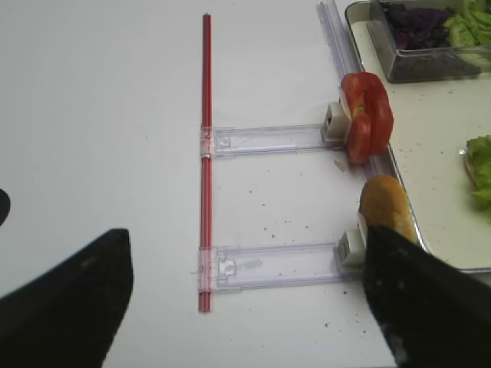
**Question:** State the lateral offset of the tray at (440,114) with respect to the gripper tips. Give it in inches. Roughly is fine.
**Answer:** 9 in right to line up with the tray at (440,114).

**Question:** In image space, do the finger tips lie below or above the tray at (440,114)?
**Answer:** In the shot, the finger tips are below the tray at (440,114).

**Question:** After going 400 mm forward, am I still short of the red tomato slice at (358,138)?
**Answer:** no

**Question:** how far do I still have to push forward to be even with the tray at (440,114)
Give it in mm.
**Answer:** 308 mm ahead.

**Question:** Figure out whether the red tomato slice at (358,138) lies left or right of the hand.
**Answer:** Right.

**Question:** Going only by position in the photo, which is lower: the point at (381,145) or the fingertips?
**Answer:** The fingertips are lower in the photo.

